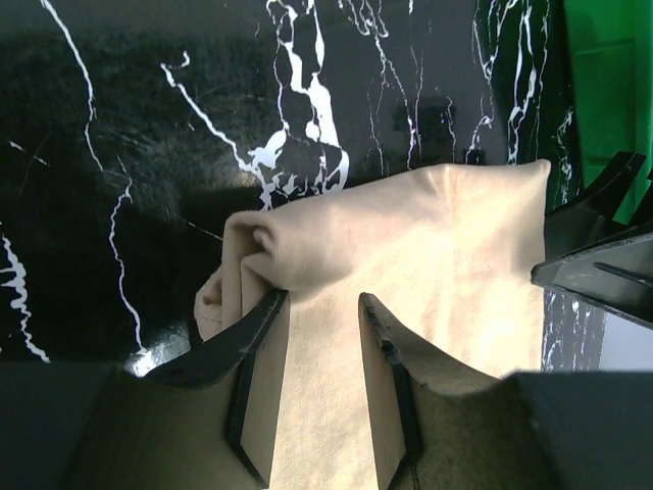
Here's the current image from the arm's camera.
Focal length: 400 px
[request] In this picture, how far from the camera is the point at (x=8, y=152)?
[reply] Approximately 4.0 inches.
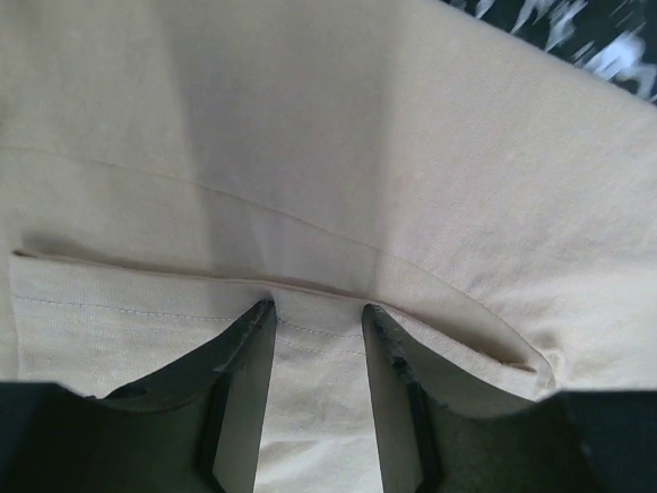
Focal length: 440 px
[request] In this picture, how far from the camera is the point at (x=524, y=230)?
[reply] Approximately 5.8 inches.
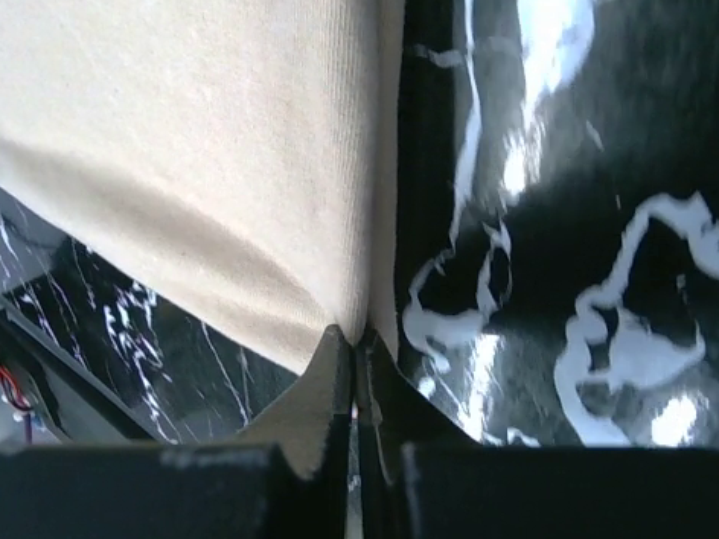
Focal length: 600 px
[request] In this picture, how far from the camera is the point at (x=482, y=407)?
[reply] Approximately 5.9 inches.
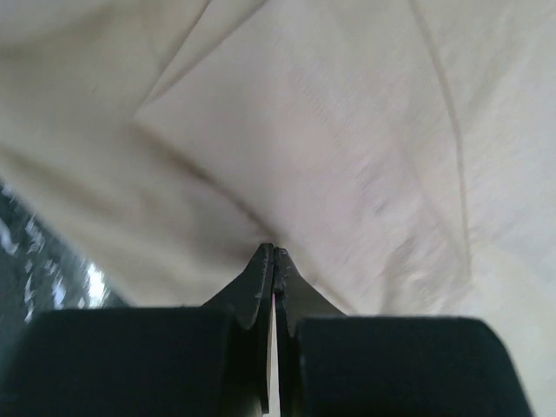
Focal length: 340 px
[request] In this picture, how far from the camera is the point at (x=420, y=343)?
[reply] Approximately 1.3 inches.
